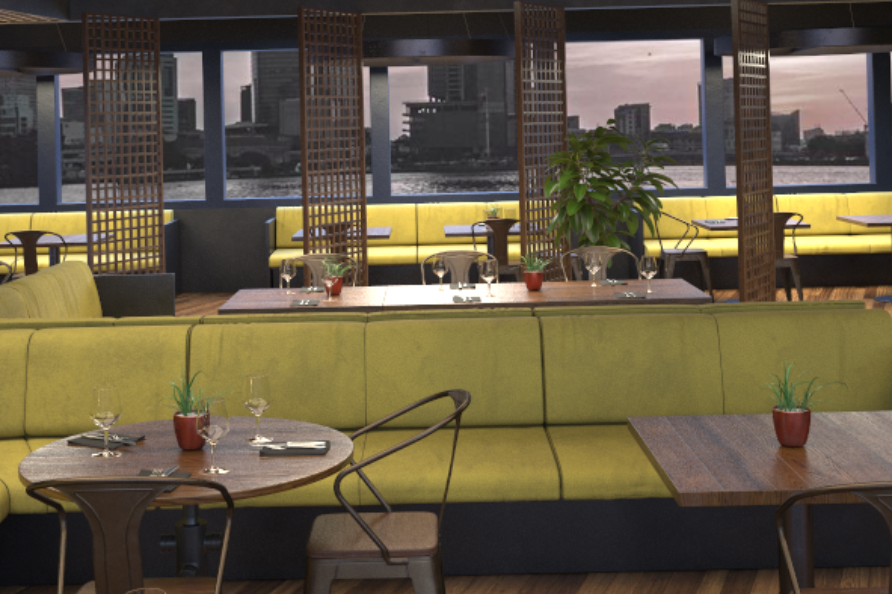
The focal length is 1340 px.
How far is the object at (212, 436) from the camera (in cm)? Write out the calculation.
Opposite edges: (213, 396), (213, 474)
Real span ≈ 22.5 cm
Apparent span = 474 - 396 = 78 px
Distance = focal length · real span / apparent span = 1340 · 22.5 / 78 = 386.5 cm
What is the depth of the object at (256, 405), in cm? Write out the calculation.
Opposite edges: (255, 374), (257, 445)
Real span ≈ 22.7 cm
Apparent span = √((257 - 255)² + (445 - 374)²) = 71 px
Distance = focal length · real span / apparent span = 1340 · 22.7 / 71 = 428.4 cm
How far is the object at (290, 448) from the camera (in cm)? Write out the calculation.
Opposite edges: (259, 448), (329, 447)
Real span ≈ 21.6 cm
Apparent span = √((329 - 259)² + (448 - 447)²) = 70 px
Distance = focal length · real span / apparent span = 1340 · 21.6 / 70 = 413.5 cm
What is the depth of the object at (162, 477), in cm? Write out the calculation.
Opposite edges: (138, 476), (190, 473)
Real span ≈ 14.7 cm
Apparent span = √((190 - 138)² + (476 - 473)²) = 52 px
Distance = focal length · real span / apparent span = 1340 · 14.7 / 52 = 378.8 cm
